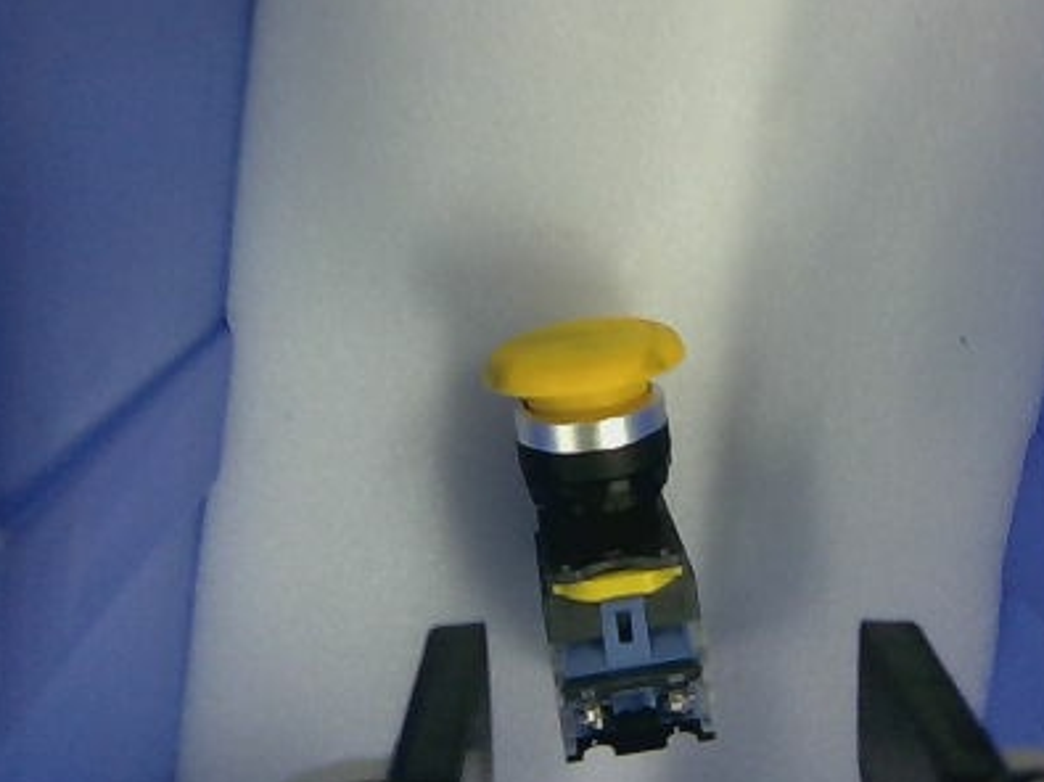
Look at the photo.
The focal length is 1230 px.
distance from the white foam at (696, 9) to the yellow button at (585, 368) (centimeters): 7.6
